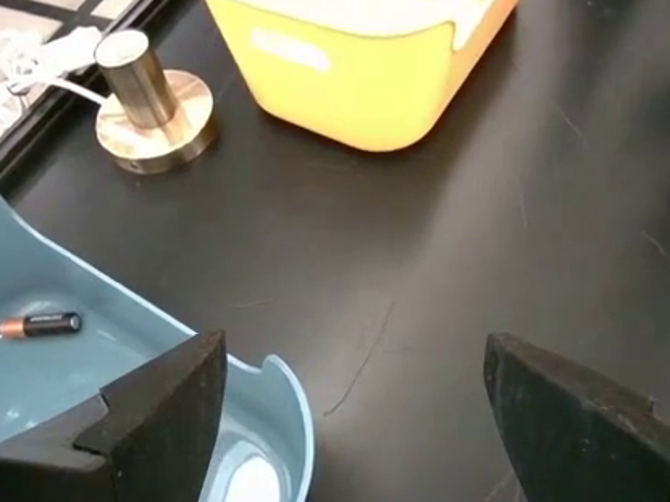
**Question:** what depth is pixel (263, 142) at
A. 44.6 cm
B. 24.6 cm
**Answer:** A. 44.6 cm

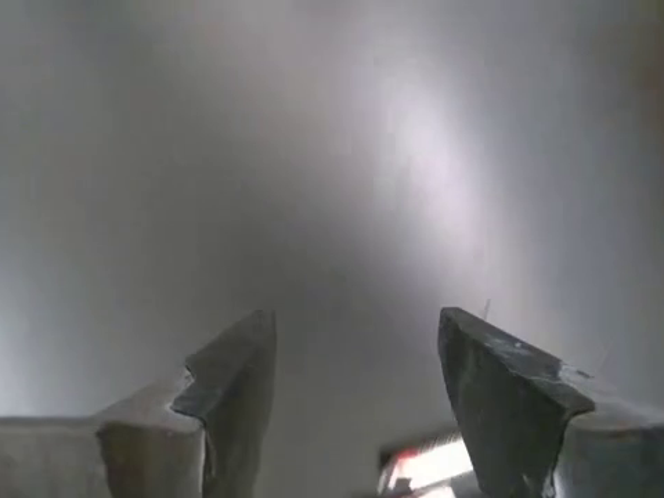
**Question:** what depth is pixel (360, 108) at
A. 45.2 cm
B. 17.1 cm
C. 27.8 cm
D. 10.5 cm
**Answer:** C. 27.8 cm

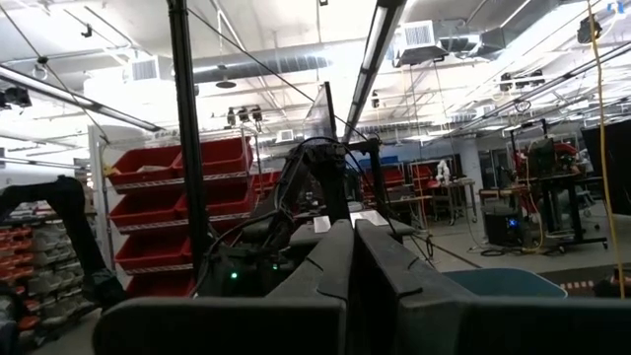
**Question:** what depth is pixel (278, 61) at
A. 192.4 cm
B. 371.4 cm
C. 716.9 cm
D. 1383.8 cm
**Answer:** B. 371.4 cm

